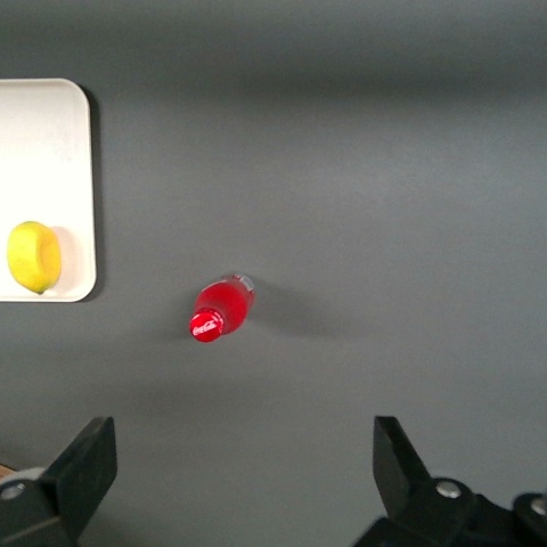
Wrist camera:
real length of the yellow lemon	0.082 metres
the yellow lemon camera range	0.491 metres
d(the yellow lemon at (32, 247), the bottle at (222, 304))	0.244 metres
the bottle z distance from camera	0.411 metres
